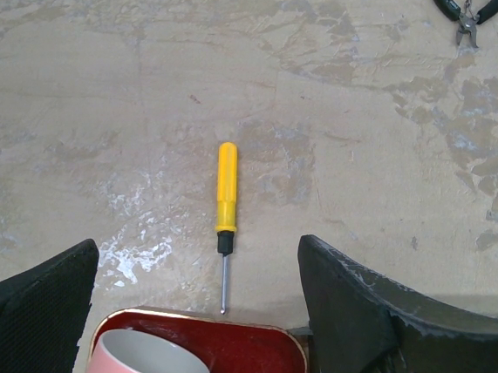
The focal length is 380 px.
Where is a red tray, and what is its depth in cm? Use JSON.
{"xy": [251, 355], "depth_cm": 29.6}
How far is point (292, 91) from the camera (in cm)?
36.7
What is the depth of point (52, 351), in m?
0.105
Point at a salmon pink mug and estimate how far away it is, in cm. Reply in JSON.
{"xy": [136, 359], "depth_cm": 24.8}
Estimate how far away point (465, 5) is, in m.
0.383
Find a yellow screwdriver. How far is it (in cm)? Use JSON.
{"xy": [226, 228], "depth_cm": 31.5}
